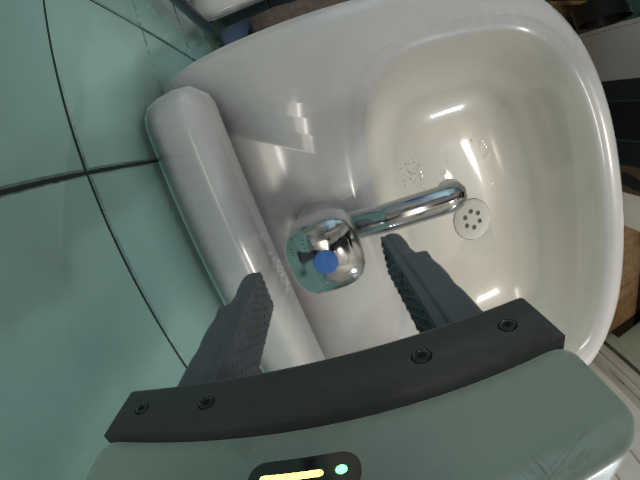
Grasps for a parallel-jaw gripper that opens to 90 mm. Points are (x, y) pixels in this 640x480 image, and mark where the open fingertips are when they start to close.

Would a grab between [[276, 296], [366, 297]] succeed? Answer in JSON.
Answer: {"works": false, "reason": "slips"}

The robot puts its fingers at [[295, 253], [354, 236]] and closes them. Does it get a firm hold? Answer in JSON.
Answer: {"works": false, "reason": "too_narrow"}

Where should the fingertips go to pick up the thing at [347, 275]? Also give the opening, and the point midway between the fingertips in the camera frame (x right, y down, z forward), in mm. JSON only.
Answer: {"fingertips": [[278, 261], [372, 228]], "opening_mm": 71, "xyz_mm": [3, 4, 232]}

